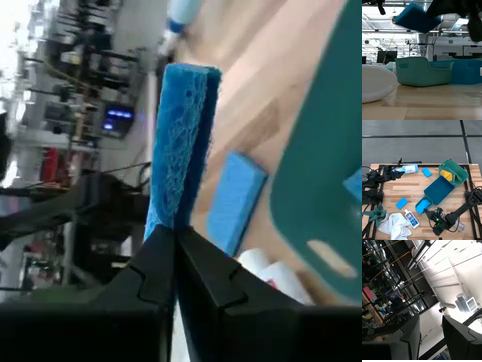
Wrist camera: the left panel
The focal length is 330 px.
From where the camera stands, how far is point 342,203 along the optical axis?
225mm

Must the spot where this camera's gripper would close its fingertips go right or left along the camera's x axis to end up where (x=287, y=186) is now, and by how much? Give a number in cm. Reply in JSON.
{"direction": "right", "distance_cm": 7.0}

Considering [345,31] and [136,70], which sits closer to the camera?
[345,31]

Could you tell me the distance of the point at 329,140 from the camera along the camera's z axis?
0.706ft

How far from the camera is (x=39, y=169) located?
18.593 feet

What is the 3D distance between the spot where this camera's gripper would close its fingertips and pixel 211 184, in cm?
34.5

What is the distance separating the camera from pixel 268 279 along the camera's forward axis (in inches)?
10.51

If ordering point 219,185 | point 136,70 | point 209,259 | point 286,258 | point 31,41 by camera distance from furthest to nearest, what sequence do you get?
point 136,70, point 31,41, point 219,185, point 286,258, point 209,259

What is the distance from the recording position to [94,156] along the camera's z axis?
19.918 feet

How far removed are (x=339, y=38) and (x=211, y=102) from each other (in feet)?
0.454

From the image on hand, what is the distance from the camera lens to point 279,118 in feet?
1.085

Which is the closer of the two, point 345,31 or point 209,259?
point 209,259

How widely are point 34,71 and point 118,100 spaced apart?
1407mm

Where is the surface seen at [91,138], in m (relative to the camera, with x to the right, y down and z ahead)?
(-1.606, -0.760, 5.706)

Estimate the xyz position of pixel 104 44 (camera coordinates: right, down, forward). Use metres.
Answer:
(-1.178, -2.109, 4.970)

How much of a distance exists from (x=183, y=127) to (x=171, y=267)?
4.0 centimetres

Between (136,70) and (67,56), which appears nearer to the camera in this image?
(67,56)

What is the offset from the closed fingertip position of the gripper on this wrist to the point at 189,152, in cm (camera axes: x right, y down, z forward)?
(0.4, -2.7, -1.3)

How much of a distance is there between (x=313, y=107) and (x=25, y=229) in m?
0.532

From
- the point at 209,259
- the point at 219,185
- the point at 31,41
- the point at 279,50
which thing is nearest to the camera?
the point at 209,259

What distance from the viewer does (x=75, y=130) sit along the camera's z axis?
551.7cm

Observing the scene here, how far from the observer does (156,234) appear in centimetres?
9.4

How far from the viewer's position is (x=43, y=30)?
4.379 meters

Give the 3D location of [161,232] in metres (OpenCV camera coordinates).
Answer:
(-0.006, 0.015, 0.096)

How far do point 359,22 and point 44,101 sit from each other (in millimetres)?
5542

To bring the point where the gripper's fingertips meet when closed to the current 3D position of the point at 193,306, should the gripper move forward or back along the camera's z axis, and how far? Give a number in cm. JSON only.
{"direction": "back", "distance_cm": 3.0}

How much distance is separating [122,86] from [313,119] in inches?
211.98
